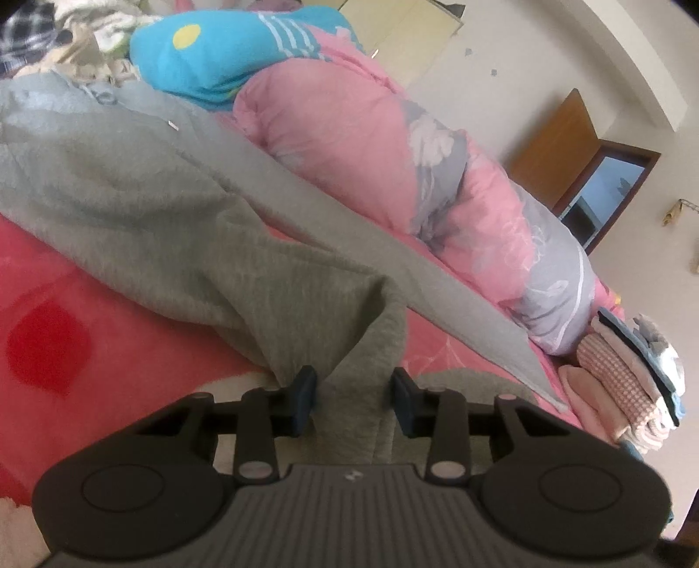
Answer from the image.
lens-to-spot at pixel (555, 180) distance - 88.0in.
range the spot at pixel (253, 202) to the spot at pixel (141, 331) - 8.9in.
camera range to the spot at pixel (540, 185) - 88.7in.
